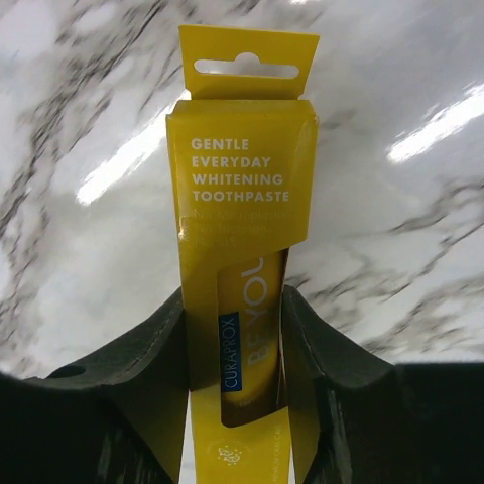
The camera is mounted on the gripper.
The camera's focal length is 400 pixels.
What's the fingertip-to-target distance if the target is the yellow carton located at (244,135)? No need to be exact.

7 cm

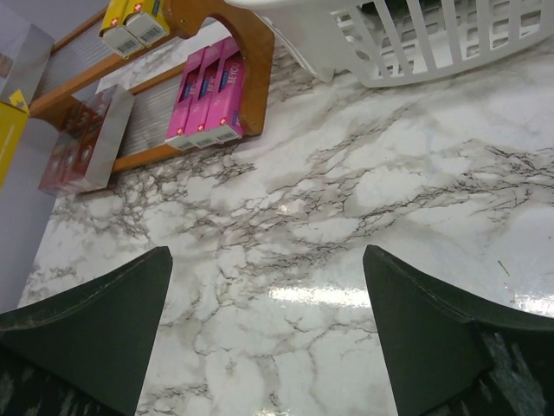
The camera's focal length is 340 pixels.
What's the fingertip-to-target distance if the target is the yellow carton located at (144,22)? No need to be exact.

30 cm

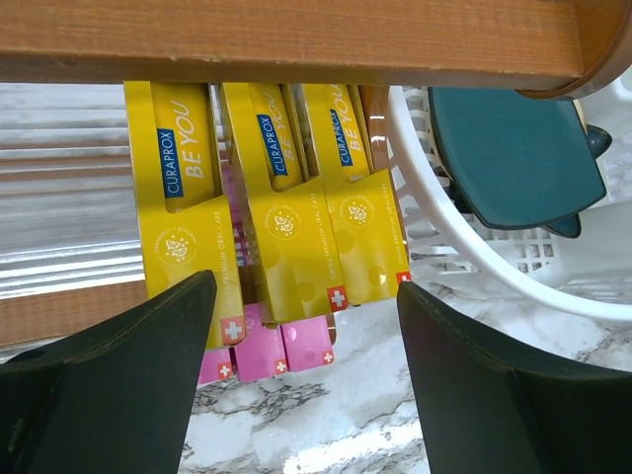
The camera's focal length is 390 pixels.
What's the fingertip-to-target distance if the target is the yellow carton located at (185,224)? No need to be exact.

5 cm

